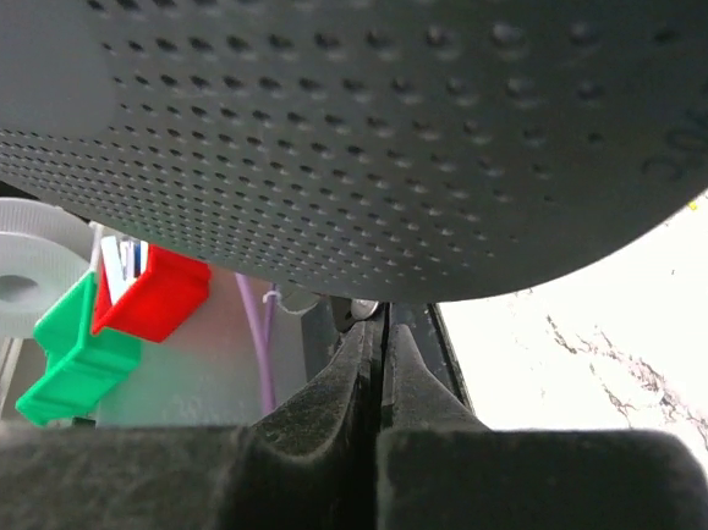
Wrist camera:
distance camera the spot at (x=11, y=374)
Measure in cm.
Maybe 190.1 cm.

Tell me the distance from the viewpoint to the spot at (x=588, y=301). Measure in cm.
Depth: 29.2 cm.

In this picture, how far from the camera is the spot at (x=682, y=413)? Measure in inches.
Depth: 9.2 in.

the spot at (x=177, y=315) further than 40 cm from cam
yes

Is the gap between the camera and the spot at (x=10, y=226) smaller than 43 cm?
no

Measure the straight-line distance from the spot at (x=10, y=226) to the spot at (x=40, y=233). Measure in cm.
They're about 3.2 cm apart.

